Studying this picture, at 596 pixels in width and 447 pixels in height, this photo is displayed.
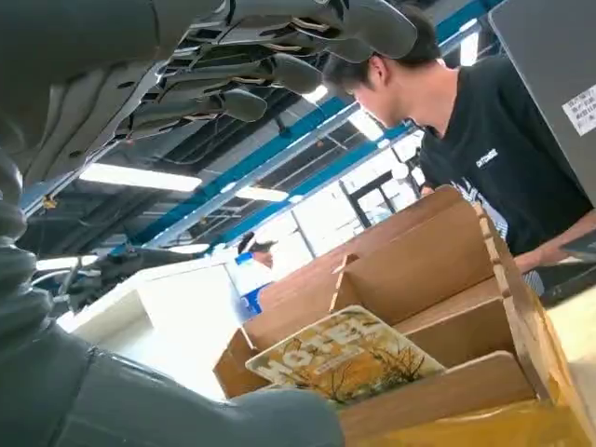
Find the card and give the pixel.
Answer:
[341, 354]

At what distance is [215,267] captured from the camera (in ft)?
2.25

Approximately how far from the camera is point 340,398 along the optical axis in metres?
0.16

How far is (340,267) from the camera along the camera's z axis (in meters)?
0.29

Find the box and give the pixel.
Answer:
[434, 280]

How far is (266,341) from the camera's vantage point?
31.2 centimetres

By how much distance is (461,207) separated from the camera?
0.25 m

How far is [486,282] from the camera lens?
0.803 feet

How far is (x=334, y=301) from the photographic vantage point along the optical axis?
0.25 metres

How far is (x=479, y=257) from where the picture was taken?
0.815ft
